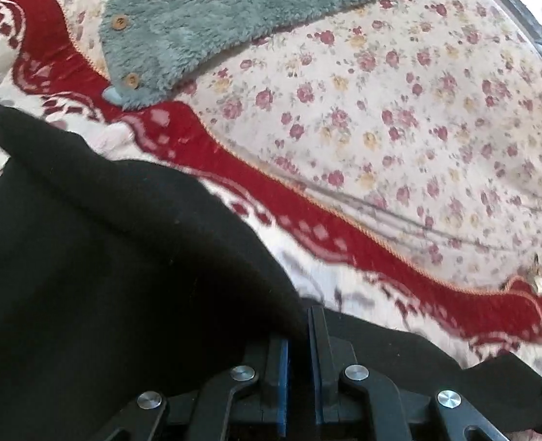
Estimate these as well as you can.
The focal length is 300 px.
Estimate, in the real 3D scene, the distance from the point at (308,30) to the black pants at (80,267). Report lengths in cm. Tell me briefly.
Around 45.5 cm.
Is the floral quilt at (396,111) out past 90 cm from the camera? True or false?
False.
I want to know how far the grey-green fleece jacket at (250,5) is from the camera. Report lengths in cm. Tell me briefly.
I'd estimate 36.9 cm.
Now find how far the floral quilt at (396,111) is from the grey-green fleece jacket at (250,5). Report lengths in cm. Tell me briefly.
roughly 28.9 cm
